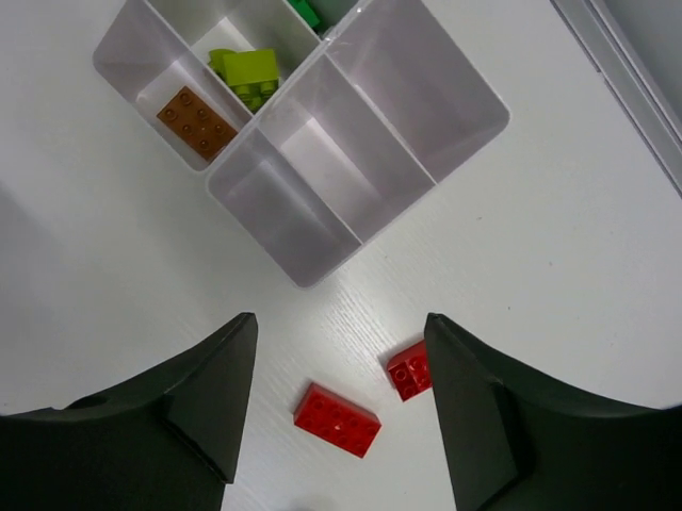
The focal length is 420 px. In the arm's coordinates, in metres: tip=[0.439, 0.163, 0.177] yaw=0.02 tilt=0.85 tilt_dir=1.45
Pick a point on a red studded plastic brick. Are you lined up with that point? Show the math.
Red studded plastic brick: pixel (327, 415)
Going straight down, the gripper lands at: (314, 291)
Gap right in the image ≈ 0.015 m
Gap up in the image ≈ -0.103 m
Image right, in the arm's axes = (cos(yaw), sin(yaw)) = (cos(0.02), sin(0.02)) = (1.000, 0.020)
Image up, in the arm's axes = (-sin(yaw), cos(yaw)) = (-0.020, 1.000)
Move = gap right × image right + gap up × image up = 0.015 × (1.000, 0.020) + (-0.103) × (-0.020, 1.000) = (0.017, -0.103) m
Goal = tip + move = (0.439, 0.163) + (0.017, -0.103) = (0.456, 0.060) m
Length of the move = √(0.017² + (-0.103)²) = 0.104 m
Lined up (within 0.02 m)? 0.104 ≥ 0.02, so no
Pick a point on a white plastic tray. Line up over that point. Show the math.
White plastic tray: pixel (412, 111)
Going straight down, the gripper lands at: (314, 291)
Gap right in the image ≈ 0.072 m
Gap up in the image ≈ 0.124 m
Image right, in the arm's axes = (cos(yaw), sin(yaw)) = (cos(0.02), sin(0.02)) = (1.000, 0.020)
Image up, in the arm's axes = (-sin(yaw), cos(yaw)) = (-0.020, 1.000)
Move = gap right × image right + gap up × image up = 0.072 × (1.000, 0.020) + 0.124 × (-0.020, 1.000) = (0.070, 0.125) m
Goal = tip + move = (0.439, 0.163) + (0.070, 0.125) = (0.509, 0.288) m
Length of the move = √(0.070² + 0.125²) = 0.143 m
Already lined up (within 0.02 m)? 0.143 ≥ 0.02, so no
